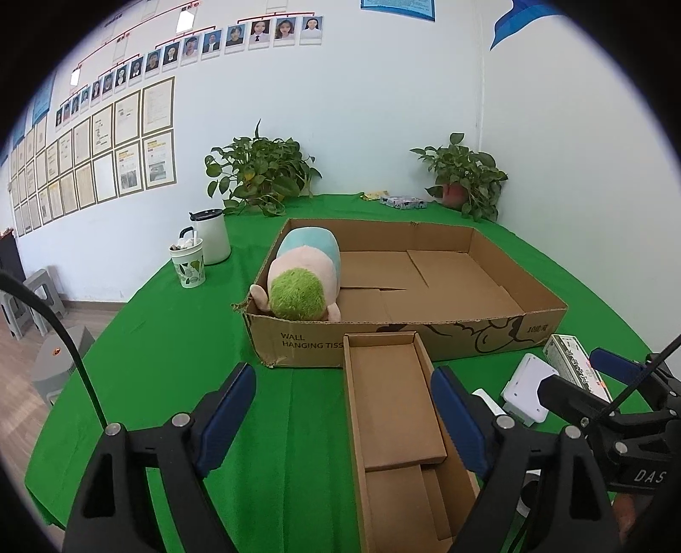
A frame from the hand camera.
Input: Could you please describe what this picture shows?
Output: A robotic gripper's view of a green-covered table holding open cardboard boxes, a plush toy, cups and potted plants, in a white-walled room with framed documents and portrait photos on the wall.
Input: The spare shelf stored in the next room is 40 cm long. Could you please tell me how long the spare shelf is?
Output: 40 cm.
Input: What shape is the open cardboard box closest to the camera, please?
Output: A long, narrow rectangle.
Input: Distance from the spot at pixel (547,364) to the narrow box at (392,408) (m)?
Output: About 0.240 metres
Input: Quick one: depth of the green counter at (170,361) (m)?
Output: About 0.277 metres
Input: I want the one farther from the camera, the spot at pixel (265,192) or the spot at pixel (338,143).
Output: The spot at pixel (338,143)
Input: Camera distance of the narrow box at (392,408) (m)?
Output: About 0.201 metres
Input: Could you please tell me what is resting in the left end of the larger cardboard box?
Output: It is a plush toy in blue, pale pink and green.
